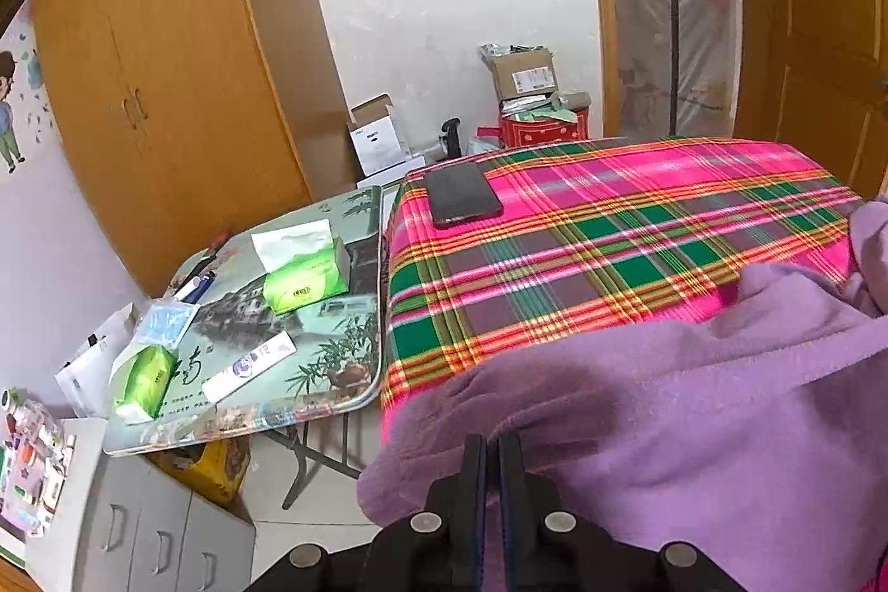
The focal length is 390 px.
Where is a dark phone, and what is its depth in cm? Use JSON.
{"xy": [459, 191], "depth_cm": 44.0}
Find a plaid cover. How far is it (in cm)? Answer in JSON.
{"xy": [610, 231], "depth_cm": 36.7}
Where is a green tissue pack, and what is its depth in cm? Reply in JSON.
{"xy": [311, 277], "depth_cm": 52.3}
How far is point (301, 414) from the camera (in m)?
0.42
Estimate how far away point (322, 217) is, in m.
0.75
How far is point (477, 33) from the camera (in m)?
1.02
